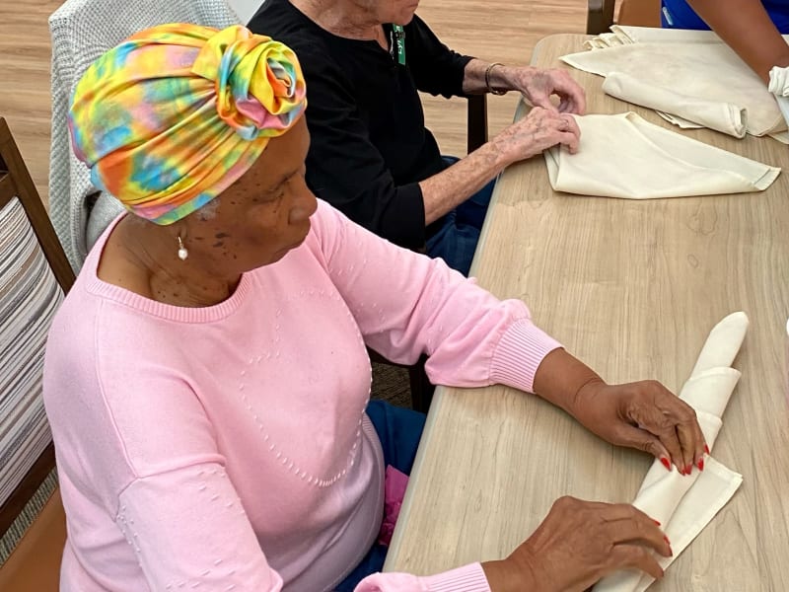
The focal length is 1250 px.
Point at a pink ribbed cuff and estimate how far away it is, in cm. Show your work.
Position in the image: (521, 355)
Endpoints: (503, 384), (537, 327)
Apparent size = sqrt((537 - 503)^2 + (384 - 327)^2) = 66 px
Real size: about 8.8 cm
Depth = focal length * real size / apparent size = 1250 * 8.8 / 66 = 166.7 cm
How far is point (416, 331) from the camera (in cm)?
176.3
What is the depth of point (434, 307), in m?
1.75
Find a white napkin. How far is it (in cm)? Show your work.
Position in the image: (648, 162)
Endpoints: (543, 152), (776, 174)
Apparent size = sqrt((776 - 543)^2 + (174 - 152)^2) = 234 px
Real size: about 36.1 cm
Depth = focal length * real size / apparent size = 1250 * 36.1 / 234 = 192.8 cm
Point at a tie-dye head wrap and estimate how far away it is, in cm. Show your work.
Position in the image: (181, 114)
Endpoints: (79, 158), (298, 63)
Apparent size = sqrt((298 - 79)^2 + (158 - 63)^2) = 239 px
Real size: about 25.9 cm
Depth = focal length * real size / apparent size = 1250 * 25.9 / 239 = 135.5 cm
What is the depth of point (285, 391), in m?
1.58
